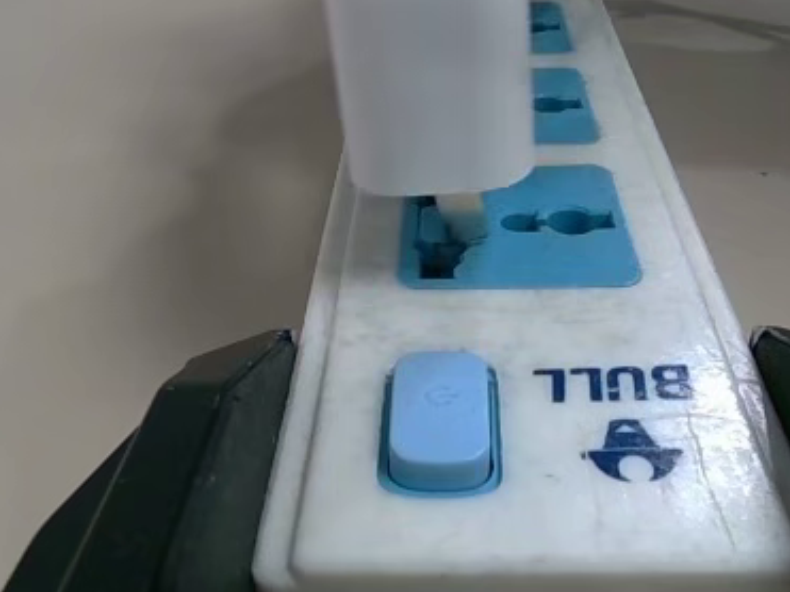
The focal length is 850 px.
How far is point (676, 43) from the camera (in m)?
0.27
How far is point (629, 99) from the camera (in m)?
0.16
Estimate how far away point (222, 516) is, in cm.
7.4
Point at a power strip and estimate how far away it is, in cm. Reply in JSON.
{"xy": [642, 544], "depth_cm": 7.5}
